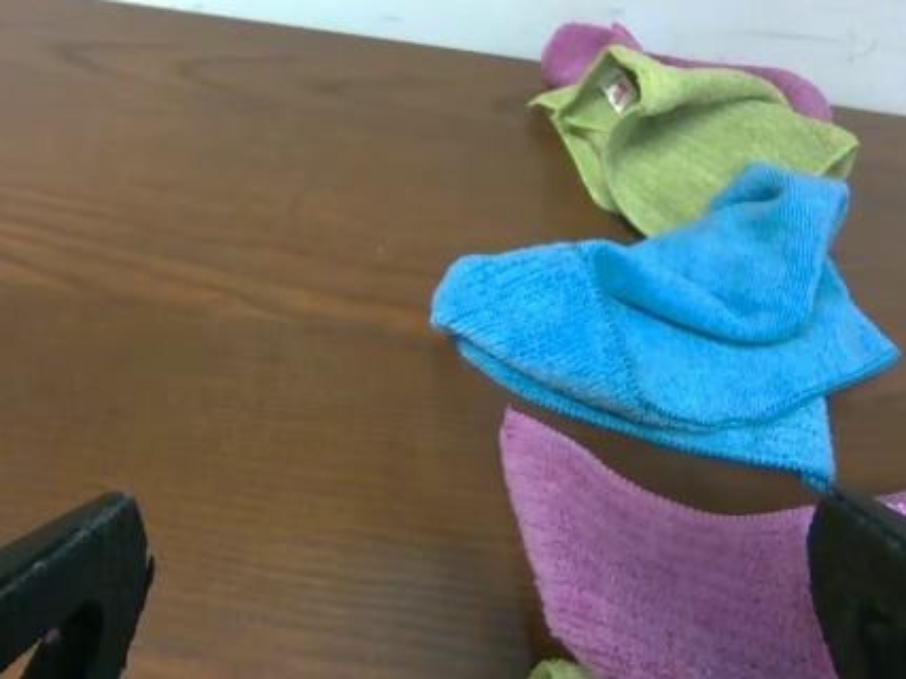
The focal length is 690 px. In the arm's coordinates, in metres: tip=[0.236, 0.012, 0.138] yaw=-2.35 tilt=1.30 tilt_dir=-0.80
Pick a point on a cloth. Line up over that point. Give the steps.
Cloth: pixel (688, 336)
Going straight down, the gripper lands: below the image
Gap right in the image ≈ 0.115 m
Gap up in the image ≈ 0.187 m
Image right, in the arm's axes = (cos(yaw), sin(yaw)) = (cos(-2.35), sin(-2.35)) = (-0.703, -0.711)
Image up, in the arm's axes = (-sin(yaw), cos(yaw)) = (0.711, -0.703)
Move = gap right × image right + gap up × image up = 0.115 × (-0.703, -0.711) + 0.187 × (0.711, -0.703) = (0.052, -0.213) m
Target = tip + move = (0.236, 0.012) + (0.052, -0.213) = (0.288, -0.201) m
Distance to move = √(0.052² + (-0.213)²) = 0.219 m
Lined up to begin with (within 0.02 m)? 0.219 ≥ 0.02, so no
